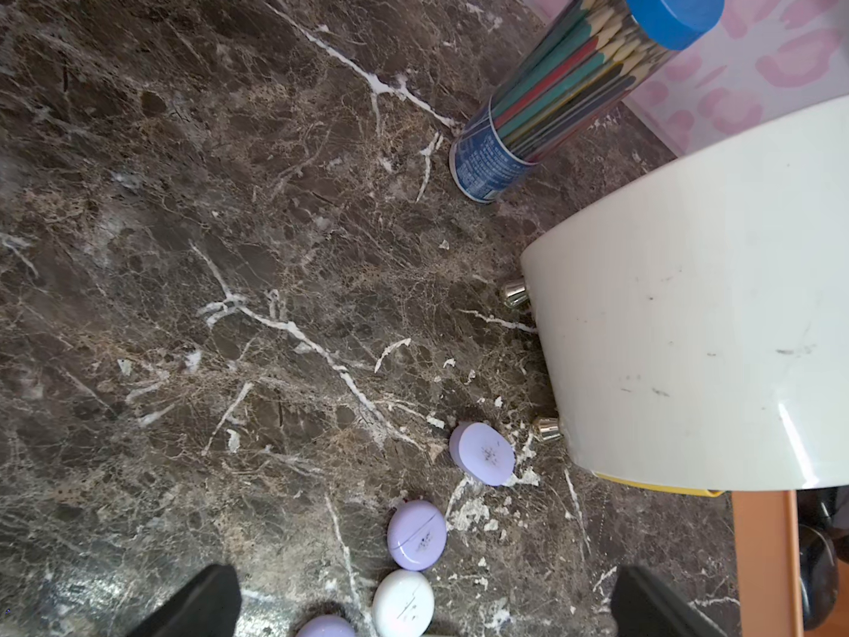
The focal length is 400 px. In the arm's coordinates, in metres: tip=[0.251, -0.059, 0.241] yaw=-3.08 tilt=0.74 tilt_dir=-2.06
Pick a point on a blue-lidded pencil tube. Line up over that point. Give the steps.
Blue-lidded pencil tube: pixel (607, 43)
Spot straight below the gripper: (293, 474)
Error right in the picture ~ 0.138 m
Error up in the picture ~ 0.235 m
Picture right, in the arm's axes = (cos(yaw), sin(yaw)) = (cos(-3.08), sin(-3.08)) = (-0.998, -0.062)
Picture up, in the arm's axes = (-sin(yaw), cos(yaw)) = (0.062, -0.998)
Move = error right * picture right + error up * picture up = 0.138 * (-0.998, -0.062) + 0.235 * (0.062, -0.998) = (-0.123, -0.243) m
Goal = tip + move = (0.251, -0.059) + (-0.123, -0.243) = (0.128, -0.302) m
Distance to move = sqrt((-0.123)**2 + (-0.243)**2) = 0.272 m
Lined up to begin with (within 0.02 m)? 0.272 >= 0.02, so no
